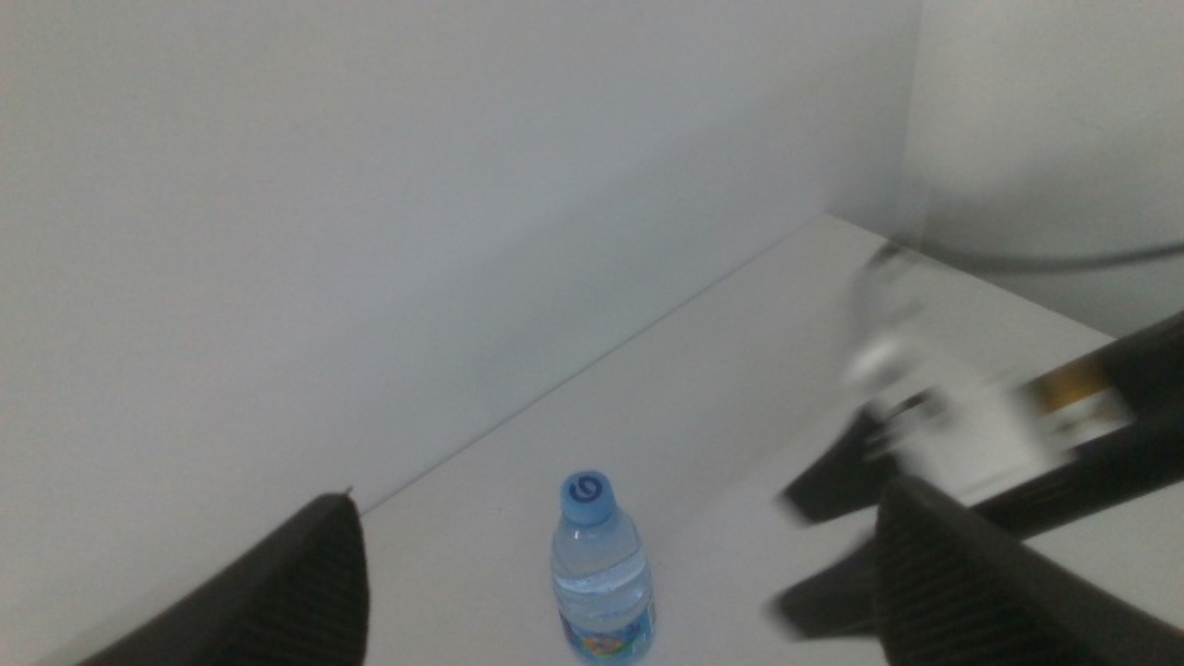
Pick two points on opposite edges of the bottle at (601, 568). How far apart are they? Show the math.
Real span ≈ 5.9 cm
Endpoints: (552, 574), (645, 563)
Span in pixels = √((645 - 552)² + (574 - 563)²) = 94 px
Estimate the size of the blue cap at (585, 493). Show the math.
Real span ≈ 3.3 cm
Endpoints: (581, 472), (592, 524)
Span in pixels = √((592 - 581)² + (524 - 472)²) = 53 px
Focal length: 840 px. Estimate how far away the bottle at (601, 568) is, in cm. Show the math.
Distance from the camera = focal length · real span / span in pixels = 840 · 5.9 / 94 = 52.7 cm
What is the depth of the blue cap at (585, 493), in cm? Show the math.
Distance from the camera = focal length · real span / span in pixels = 840 · 3.3 / 53 = 52.3 cm
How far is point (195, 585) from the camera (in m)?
0.644
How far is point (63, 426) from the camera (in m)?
0.518
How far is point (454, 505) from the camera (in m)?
0.719
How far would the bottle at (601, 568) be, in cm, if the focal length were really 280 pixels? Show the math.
Distance from the camera = focal length · real span / span in pixels = 280 · 5.9 / 94 = 17.6 cm
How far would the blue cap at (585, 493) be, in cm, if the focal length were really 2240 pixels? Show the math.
Distance from the camera = focal length · real span / span in pixels = 2240 · 3.3 / 53 = 139.5 cm
